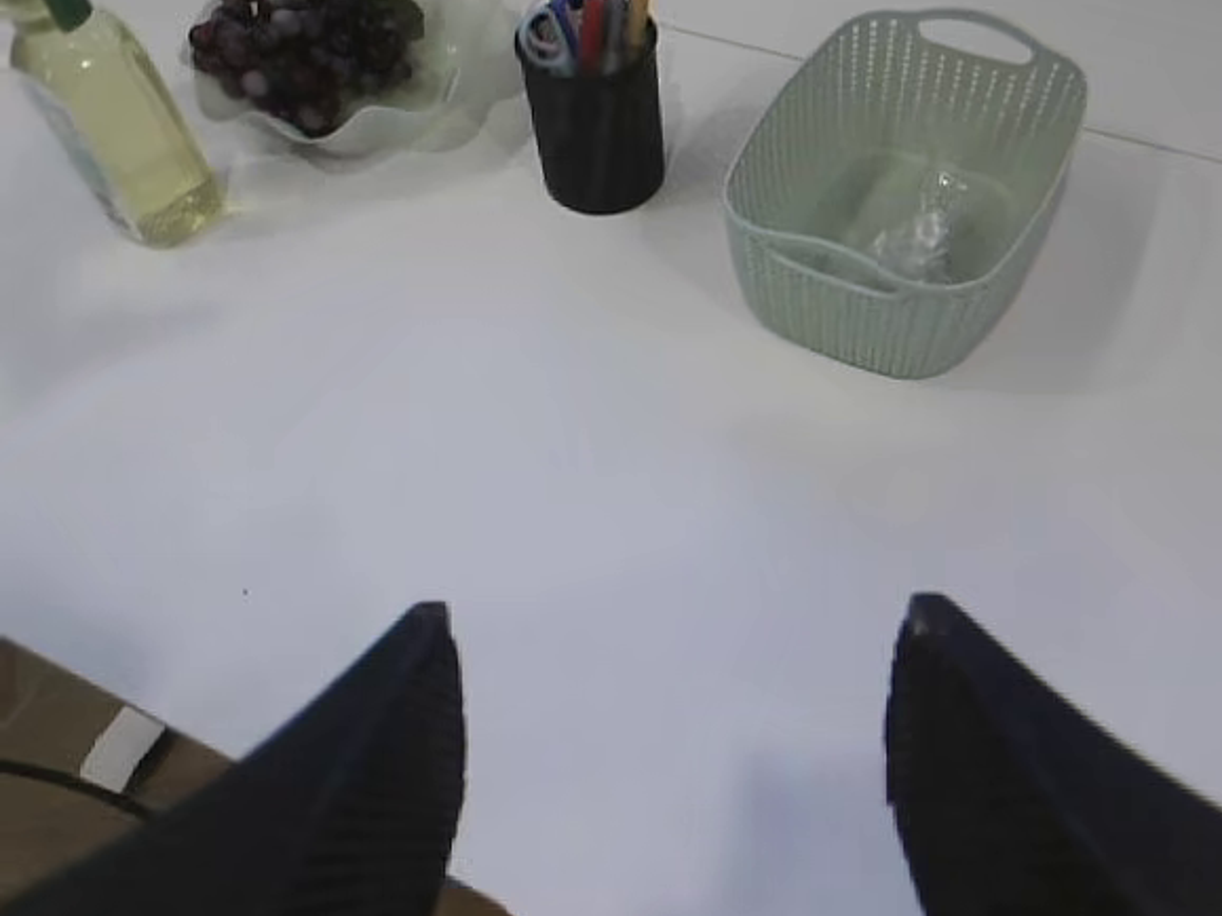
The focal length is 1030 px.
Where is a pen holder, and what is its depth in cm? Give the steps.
Pixel: (598, 123)
Opposite edges: (534, 131), (659, 113)
Span in the image = √((659 - 534)² + (131 - 113)²) = 126 px
Actual span ≈ 7.6 cm
Distance from the camera = focal length · actual span / span in the image = 1030 · 7.6 / 126 = 62.1 cm
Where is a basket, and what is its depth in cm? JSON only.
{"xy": [889, 102], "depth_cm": 64.5}
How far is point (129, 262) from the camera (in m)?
0.65
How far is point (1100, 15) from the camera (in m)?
0.75
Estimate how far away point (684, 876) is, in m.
0.42
